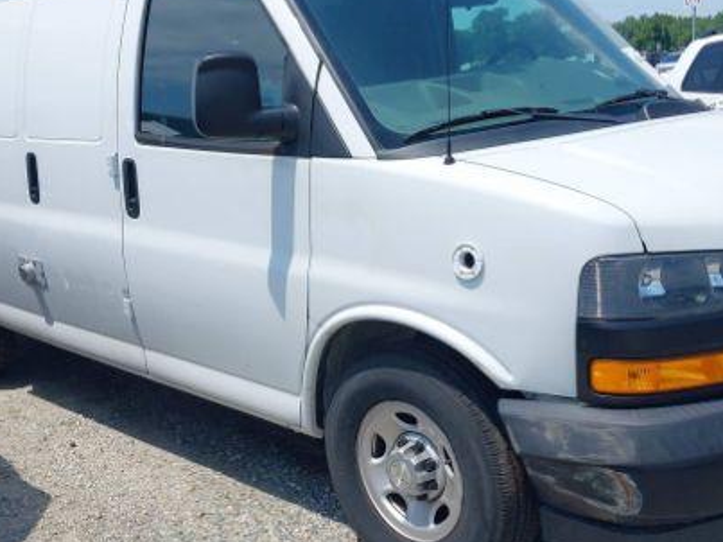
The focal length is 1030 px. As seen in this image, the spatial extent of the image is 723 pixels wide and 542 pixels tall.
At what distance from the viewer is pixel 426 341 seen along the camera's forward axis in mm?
3290

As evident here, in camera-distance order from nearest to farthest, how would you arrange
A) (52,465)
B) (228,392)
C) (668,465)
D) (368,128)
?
(668,465) < (368,128) < (228,392) < (52,465)

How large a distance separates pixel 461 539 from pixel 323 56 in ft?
5.38

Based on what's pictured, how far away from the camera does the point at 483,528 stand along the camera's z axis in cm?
313

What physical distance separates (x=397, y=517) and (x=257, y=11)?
185 centimetres

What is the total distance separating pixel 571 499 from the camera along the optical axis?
2929 mm

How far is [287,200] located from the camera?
3.58 metres

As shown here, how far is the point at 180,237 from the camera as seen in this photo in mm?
4039

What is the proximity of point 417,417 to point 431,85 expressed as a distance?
3.76 feet

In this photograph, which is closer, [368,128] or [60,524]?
[368,128]

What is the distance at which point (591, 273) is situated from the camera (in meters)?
2.79

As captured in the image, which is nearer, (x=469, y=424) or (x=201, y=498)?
(x=469, y=424)

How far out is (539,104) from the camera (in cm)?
369

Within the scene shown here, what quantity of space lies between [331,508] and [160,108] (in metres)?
1.73

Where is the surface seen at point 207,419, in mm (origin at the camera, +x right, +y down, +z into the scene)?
(-777, 746, 5174)

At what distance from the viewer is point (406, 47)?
3.67 metres

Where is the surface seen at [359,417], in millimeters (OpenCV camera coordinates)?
(-6, 495, 3472)

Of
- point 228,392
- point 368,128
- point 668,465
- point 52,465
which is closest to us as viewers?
point 668,465

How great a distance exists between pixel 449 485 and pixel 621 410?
0.70 metres

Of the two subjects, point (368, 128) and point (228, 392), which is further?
point (228, 392)

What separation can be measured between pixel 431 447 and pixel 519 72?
1448 millimetres

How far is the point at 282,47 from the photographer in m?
3.62

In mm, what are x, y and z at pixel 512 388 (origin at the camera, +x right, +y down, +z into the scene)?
(436, 340, 2971)
